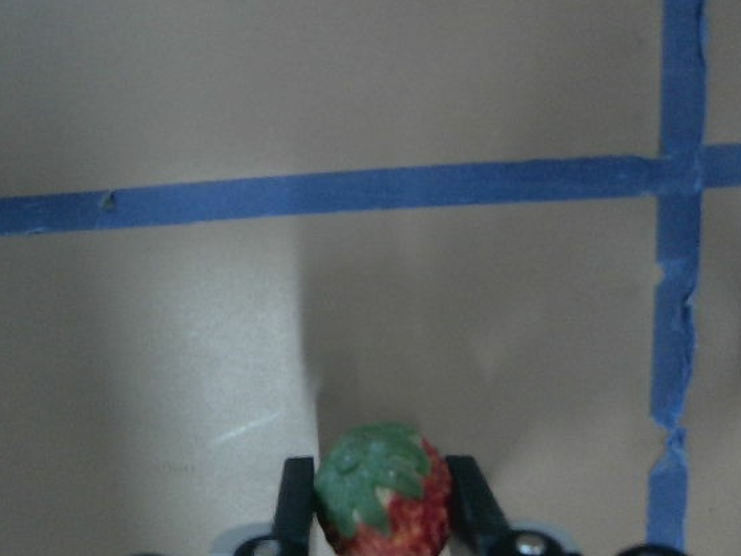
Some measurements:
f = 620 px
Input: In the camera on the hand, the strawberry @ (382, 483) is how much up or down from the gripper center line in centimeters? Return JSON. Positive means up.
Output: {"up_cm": 1.6}
